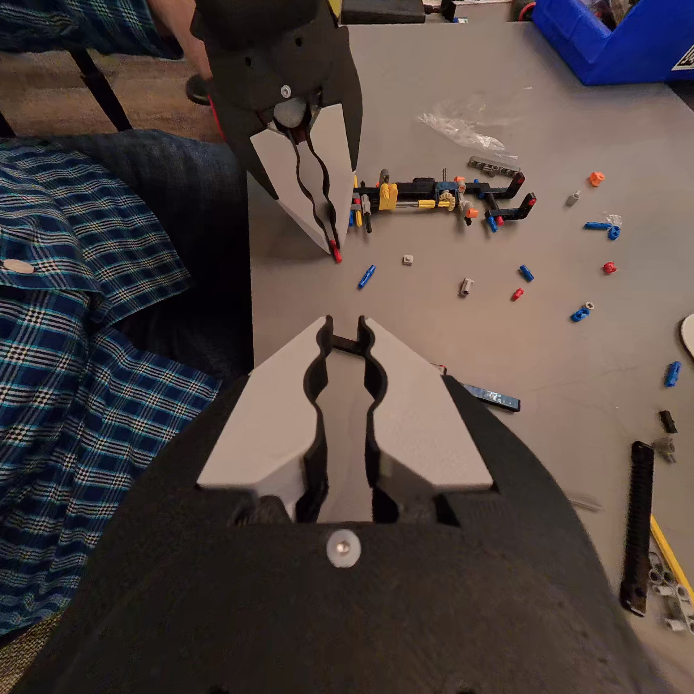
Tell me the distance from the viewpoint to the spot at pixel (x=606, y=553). About 7.2 inches.
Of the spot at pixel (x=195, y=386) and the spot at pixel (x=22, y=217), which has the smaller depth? The spot at pixel (x=22, y=217).
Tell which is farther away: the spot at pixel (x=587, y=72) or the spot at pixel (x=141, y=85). The spot at pixel (x=141, y=85).
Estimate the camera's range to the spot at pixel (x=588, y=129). About 14.0 inches.
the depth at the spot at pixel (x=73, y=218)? About 9.5 inches.
